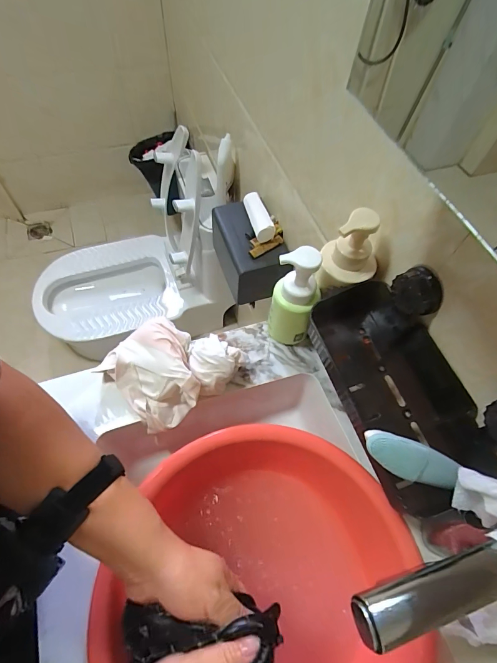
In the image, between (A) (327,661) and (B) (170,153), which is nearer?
(A) (327,661)

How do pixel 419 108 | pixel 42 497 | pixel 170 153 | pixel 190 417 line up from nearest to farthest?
1. pixel 42 497
2. pixel 190 417
3. pixel 170 153
4. pixel 419 108

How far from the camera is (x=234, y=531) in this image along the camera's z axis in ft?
1.591

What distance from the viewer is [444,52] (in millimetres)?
1627

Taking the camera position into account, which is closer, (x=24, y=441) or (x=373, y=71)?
(x=24, y=441)

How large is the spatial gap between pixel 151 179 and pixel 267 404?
144.3 cm

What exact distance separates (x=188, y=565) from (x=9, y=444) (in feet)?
0.587

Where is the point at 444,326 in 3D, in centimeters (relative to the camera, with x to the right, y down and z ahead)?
(21.7, -0.6, 38.7)

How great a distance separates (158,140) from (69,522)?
1566 mm

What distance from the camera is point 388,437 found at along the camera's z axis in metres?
0.357

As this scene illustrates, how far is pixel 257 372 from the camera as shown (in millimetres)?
518

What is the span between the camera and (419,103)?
183.9 cm

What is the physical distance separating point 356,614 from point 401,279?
0.316 meters

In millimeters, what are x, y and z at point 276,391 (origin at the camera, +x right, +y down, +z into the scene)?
(45, 99, 572)

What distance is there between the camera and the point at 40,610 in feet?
1.181

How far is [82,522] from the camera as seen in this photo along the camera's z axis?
288 mm

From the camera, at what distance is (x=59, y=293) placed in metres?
1.373

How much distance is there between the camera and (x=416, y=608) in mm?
220

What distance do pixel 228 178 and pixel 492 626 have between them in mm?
952

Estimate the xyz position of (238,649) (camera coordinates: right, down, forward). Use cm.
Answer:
(-0.8, 26.0, 28.6)

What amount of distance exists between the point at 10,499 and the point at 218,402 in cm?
32.9

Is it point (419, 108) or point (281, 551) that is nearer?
point (281, 551)

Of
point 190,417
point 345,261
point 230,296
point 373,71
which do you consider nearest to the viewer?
point 345,261
